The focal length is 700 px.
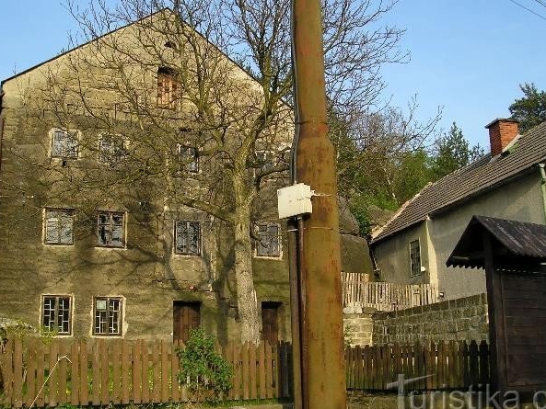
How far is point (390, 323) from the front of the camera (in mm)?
21049

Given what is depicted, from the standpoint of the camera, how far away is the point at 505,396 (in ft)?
23.6

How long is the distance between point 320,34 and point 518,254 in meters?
3.41

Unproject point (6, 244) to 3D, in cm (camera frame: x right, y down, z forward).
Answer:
(-875, 133, 2297)

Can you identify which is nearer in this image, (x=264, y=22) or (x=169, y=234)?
(x=264, y=22)

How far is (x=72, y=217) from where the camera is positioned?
22.1 m

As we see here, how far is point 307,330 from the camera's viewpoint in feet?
16.1

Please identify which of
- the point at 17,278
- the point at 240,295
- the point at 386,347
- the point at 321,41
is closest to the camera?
the point at 321,41

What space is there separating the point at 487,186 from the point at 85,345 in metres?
16.6

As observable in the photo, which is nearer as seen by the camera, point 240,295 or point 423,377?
point 423,377

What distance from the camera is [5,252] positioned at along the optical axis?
22.9m

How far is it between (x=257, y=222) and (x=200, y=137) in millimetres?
6724

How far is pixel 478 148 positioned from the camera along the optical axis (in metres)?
52.2

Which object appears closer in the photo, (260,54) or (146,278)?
(260,54)

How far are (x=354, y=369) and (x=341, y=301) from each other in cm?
482

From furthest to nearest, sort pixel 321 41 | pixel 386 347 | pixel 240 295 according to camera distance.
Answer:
1. pixel 240 295
2. pixel 386 347
3. pixel 321 41

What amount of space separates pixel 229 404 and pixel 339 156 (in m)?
10.1

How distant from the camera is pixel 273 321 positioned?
1025 inches

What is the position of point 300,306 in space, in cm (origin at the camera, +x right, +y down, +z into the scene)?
(20, 74, 505)

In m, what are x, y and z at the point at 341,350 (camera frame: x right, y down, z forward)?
(0.48, 1.04, 4.91)

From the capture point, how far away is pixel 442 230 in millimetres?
25032

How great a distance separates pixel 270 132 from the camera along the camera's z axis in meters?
17.5

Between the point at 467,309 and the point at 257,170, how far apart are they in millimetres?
7019
